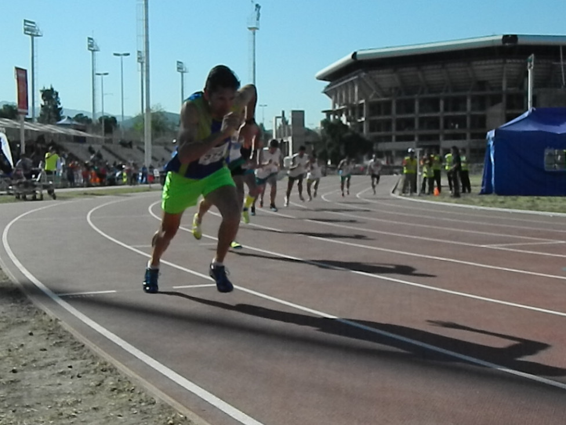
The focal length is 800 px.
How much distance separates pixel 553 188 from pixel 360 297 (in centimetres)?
2359

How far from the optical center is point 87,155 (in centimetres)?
7331

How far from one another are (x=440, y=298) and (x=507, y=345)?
198cm

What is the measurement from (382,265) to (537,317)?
11.4 ft

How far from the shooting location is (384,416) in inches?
167

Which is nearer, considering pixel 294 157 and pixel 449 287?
pixel 449 287

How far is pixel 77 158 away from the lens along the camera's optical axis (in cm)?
6975

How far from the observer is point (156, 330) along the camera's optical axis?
6.34 meters

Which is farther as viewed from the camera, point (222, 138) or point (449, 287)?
point (449, 287)

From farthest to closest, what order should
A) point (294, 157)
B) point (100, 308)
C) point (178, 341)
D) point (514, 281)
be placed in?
1. point (294, 157)
2. point (514, 281)
3. point (100, 308)
4. point (178, 341)

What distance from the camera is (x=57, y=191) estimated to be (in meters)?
35.8

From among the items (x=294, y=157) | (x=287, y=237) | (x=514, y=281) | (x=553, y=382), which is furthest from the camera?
(x=294, y=157)

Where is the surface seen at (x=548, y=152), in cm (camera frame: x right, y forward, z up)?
(963, 2908, 215)

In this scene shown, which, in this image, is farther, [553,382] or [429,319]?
[429,319]

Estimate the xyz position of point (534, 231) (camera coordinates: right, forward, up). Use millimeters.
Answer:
(4806, 15344, -371)

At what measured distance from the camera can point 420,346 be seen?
19.1 ft

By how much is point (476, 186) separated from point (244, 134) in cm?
3227

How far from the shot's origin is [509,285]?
8.66 metres

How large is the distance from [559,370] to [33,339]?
370 centimetres

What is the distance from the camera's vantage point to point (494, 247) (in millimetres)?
12539

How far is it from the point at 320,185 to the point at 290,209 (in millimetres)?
27176

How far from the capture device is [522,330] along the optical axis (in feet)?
20.9

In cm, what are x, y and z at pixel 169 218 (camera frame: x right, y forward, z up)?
(-110, 776, -6)
